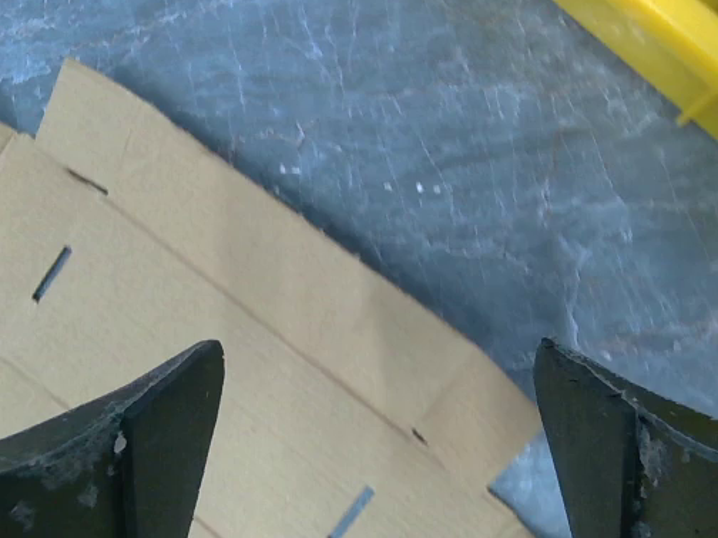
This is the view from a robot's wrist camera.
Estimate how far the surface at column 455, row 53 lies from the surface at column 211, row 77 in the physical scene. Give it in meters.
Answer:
0.109 m
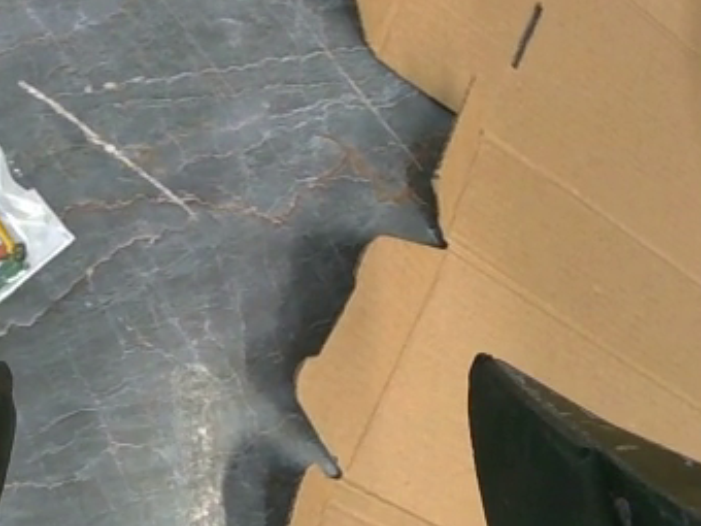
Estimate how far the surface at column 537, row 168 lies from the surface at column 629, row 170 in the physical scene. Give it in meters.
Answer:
0.048 m
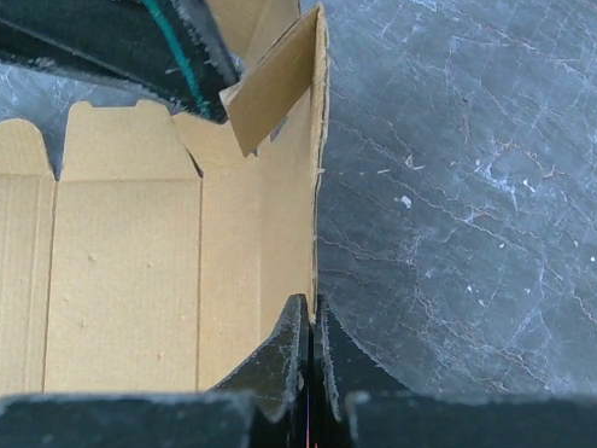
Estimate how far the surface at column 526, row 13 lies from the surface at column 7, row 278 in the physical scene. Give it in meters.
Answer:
0.364 m
